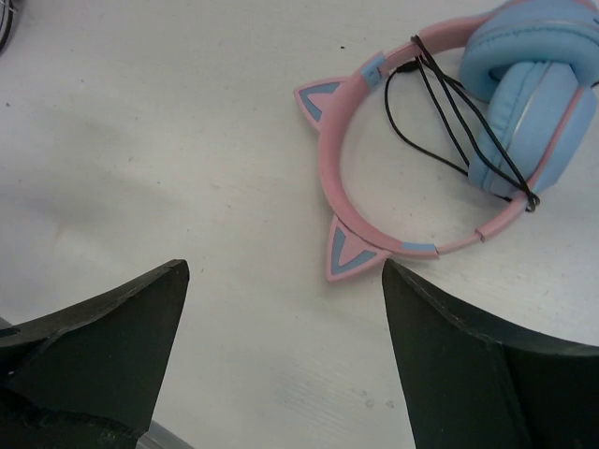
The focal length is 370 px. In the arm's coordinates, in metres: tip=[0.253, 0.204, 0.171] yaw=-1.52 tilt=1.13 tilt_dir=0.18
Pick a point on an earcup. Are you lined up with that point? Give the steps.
Earcup: pixel (533, 30)
Spot straight below the gripper: (339, 293)
Offset right in the image ≈ 0.133 m
Offset up in the image ≈ 0.150 m
Image right, in the arm's axes = (cos(yaw), sin(yaw)) = (cos(-1.52), sin(-1.52)) = (0.051, -0.999)
Image up, in the arm's axes = (-sin(yaw), cos(yaw)) = (0.999, 0.051)
Move = offset right × image right + offset up × image up = 0.133 × (0.051, -0.999) + 0.150 × (0.999, 0.051) = (0.157, -0.125) m
Target = tip + move = (0.253, 0.204) + (0.157, -0.125) = (0.410, 0.079) m
Length of the move = √(0.157² + (-0.125)²) = 0.201 m
Lined up (within 0.02 m)? 0.201 ≥ 0.02, so no
